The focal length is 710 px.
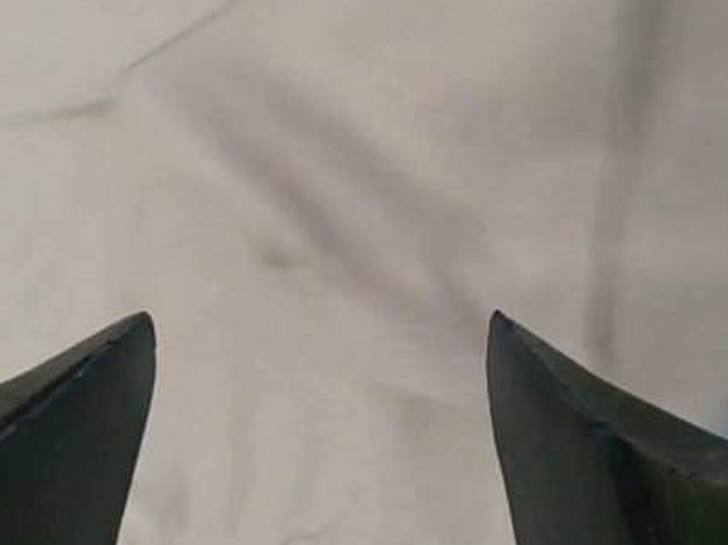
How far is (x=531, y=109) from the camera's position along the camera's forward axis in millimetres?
238

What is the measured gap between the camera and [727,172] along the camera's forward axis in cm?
22.5

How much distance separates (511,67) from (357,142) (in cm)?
6.0

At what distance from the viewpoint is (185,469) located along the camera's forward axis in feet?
1.019

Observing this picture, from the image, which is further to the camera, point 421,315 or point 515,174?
point 421,315

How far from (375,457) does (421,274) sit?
0.076 m

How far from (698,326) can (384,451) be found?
0.122 meters

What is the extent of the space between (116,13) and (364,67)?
106mm

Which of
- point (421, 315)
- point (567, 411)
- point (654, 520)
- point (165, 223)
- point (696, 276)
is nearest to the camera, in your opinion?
point (654, 520)

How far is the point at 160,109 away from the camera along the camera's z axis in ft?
0.915

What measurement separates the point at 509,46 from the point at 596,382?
159mm

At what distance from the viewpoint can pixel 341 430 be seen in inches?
11.17

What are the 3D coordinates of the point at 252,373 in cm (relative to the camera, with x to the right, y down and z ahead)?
(-4.5, 4.1, 29.0)

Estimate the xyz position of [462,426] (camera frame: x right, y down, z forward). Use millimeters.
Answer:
(36, 57, 268)

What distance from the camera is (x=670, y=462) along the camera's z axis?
0.075m

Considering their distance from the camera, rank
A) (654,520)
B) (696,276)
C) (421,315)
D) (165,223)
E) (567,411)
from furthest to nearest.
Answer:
(165,223) → (421,315) → (696,276) → (567,411) → (654,520)

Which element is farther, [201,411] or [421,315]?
[201,411]

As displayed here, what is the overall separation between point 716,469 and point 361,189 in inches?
7.79

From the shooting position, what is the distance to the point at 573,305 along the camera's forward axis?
24.7 cm

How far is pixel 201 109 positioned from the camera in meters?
0.274

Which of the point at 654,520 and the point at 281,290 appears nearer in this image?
the point at 654,520

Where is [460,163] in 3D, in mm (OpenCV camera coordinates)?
(34, -38, 248)

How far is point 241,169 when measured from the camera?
274 millimetres
